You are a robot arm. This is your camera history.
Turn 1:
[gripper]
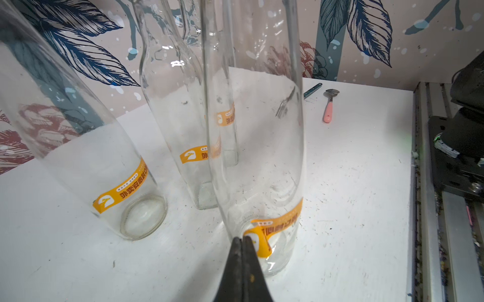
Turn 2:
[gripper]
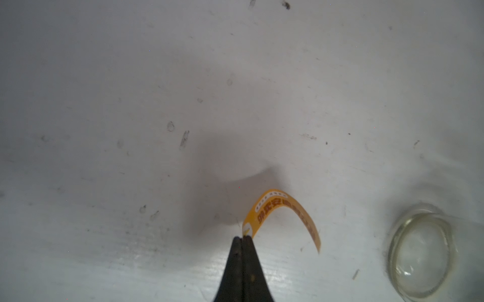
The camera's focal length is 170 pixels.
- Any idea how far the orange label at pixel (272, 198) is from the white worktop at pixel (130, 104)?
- 10.3 centimeters
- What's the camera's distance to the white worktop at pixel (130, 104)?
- 9.8 centimeters
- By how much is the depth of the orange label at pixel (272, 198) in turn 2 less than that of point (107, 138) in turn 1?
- 5.5 centimeters
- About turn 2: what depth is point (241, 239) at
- 9.0 centimeters
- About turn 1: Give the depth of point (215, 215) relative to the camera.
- 25.4 centimeters
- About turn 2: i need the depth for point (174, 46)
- 10.2 centimeters
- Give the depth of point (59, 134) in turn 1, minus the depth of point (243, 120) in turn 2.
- 3.1 centimeters
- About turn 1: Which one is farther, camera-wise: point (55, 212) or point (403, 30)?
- point (403, 30)
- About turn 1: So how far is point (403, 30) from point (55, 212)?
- 86.7 centimeters
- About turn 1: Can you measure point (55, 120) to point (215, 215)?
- 19.9 centimeters
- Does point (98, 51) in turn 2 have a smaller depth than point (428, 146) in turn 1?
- yep
